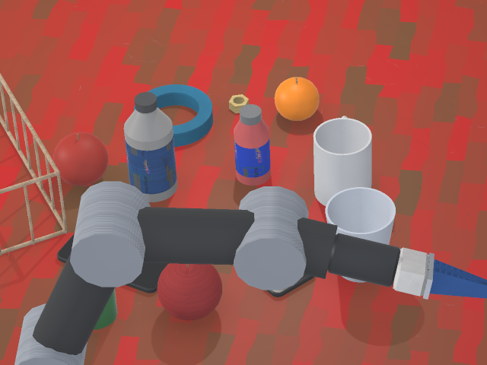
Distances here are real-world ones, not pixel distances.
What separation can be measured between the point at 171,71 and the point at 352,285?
533 millimetres

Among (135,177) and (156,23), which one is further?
(156,23)

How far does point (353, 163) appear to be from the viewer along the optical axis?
2538mm

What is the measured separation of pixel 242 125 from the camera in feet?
8.471

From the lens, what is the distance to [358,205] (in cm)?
248.7

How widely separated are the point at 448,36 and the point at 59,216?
0.684 metres

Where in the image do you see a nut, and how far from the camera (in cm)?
[237,103], 277.1 cm

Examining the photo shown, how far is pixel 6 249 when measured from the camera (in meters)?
2.548

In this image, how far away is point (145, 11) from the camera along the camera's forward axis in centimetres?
295.4

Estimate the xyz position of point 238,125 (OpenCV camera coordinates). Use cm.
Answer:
(-0.7, -7.8, 258.9)

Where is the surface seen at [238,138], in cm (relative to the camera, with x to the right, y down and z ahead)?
(-0.7, -6.0, 258.9)

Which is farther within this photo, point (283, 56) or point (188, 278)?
point (283, 56)

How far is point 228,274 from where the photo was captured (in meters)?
2.504

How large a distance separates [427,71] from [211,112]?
0.339 metres

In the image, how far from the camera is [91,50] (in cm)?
288.5

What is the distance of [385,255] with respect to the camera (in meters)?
2.123

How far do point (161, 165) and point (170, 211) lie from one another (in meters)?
0.474

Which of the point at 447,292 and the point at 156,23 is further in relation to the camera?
the point at 156,23
